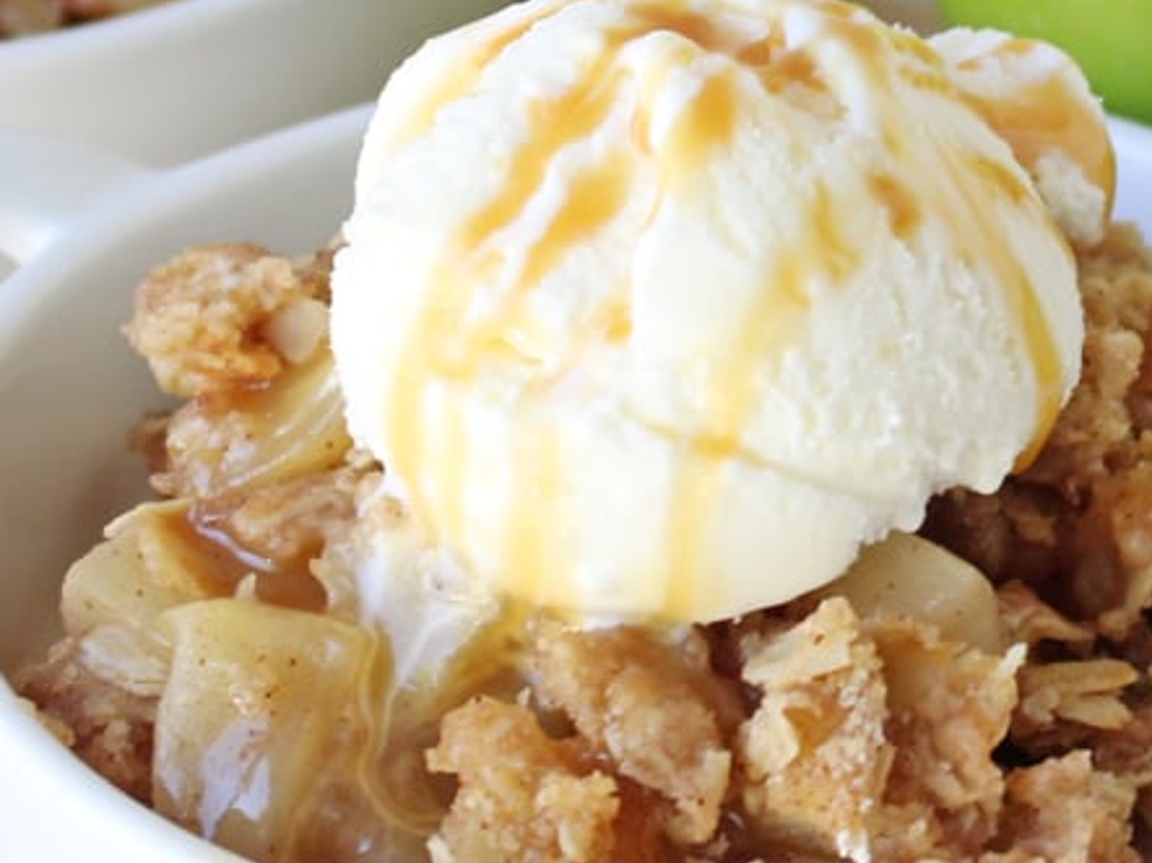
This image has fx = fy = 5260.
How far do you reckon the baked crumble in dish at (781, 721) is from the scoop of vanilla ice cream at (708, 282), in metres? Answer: Estimated: 0.035 m.
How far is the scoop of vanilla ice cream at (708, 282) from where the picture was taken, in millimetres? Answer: I'd say 411 mm.
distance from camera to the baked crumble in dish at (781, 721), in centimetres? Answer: It's about 40.7 cm away.
